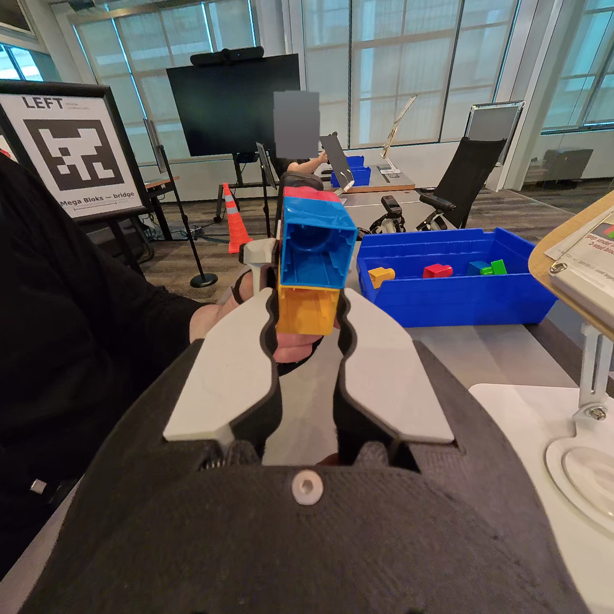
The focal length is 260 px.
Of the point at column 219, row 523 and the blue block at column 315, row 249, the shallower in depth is the point at column 219, row 523.
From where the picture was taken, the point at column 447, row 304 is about 40.7 cm away.
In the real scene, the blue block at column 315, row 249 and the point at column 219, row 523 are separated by 11.5 cm, point to point.
